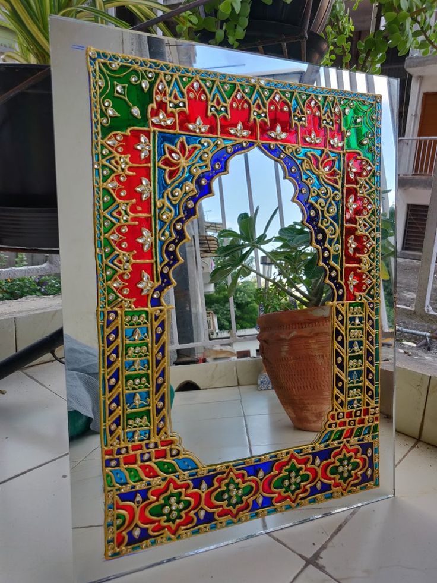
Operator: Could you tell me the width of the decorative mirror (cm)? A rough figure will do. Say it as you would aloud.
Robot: Twenty-seven centimetres
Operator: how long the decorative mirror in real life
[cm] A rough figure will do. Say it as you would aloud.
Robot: Forty-three centimetres
